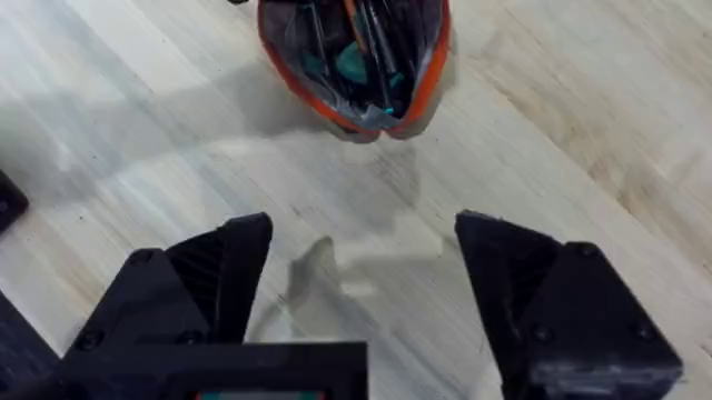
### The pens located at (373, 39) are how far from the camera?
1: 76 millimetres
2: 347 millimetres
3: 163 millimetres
2

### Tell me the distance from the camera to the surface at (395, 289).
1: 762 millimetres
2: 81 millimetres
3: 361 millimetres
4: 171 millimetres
3

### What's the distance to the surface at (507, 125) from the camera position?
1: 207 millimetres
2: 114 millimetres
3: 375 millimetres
3

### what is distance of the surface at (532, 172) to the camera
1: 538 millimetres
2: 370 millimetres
2

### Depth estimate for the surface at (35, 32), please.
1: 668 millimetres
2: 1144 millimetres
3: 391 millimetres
3

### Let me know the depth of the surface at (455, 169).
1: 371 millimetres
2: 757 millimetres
1

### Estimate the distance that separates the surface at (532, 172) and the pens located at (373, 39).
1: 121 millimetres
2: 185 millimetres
2

